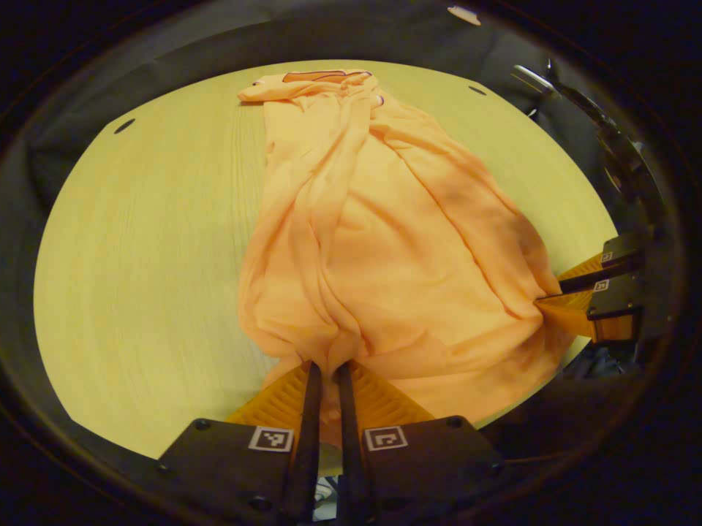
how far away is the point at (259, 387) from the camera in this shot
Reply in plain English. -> The estimated depth of the point at (259, 387) from the camera is 13 cm.
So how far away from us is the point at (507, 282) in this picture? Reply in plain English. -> Seen from the camera, the point at (507, 282) lies at a depth of 17 cm.
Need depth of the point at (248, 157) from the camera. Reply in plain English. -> The depth of the point at (248, 157) is 19 cm.
